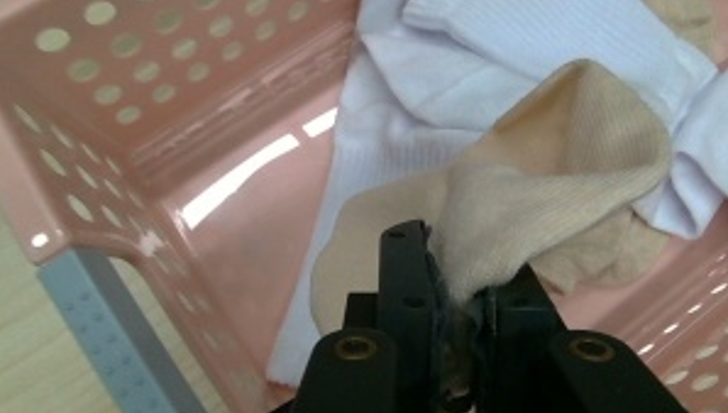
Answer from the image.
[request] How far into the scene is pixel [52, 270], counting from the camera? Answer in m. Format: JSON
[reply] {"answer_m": 0.128}
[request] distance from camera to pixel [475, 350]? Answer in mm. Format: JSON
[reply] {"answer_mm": 87}
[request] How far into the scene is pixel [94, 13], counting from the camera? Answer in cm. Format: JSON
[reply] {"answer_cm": 15.9}
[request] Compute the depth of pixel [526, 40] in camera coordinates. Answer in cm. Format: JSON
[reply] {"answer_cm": 20.4}
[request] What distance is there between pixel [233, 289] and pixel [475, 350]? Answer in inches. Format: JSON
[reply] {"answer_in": 5.5}
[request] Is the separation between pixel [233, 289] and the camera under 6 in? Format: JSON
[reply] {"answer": false}
